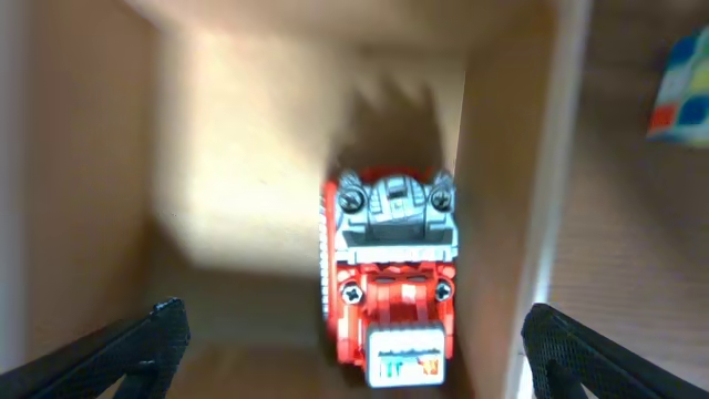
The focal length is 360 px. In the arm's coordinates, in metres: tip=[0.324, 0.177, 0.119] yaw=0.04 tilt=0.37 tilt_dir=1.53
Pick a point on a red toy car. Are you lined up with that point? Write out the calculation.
Red toy car: at (389, 299)
Spot straight below the gripper: (347, 267)
Error right in the image ≈ 0.018 m
Error up in the image ≈ -0.014 m
Image right, in the arm's axes = (cos(yaw), sin(yaw)) = (cos(0.04), sin(0.04)) = (0.999, 0.040)
Image up, in the arm's axes = (-sin(yaw), cos(yaw)) = (-0.040, 0.999)
Move = error right × image right + error up × image up = 0.018 × (0.999, 0.040) + (-0.014) × (-0.040, 0.999) = (0.019, -0.013) m
New position = tip + move = (0.324, 0.177) + (0.019, -0.013) = (0.343, 0.164) m
Length of the move = √(0.019² + (-0.013)²) = 0.023 m
Lined up (within 0.02 m)? 0.023 ≥ 0.02, so no
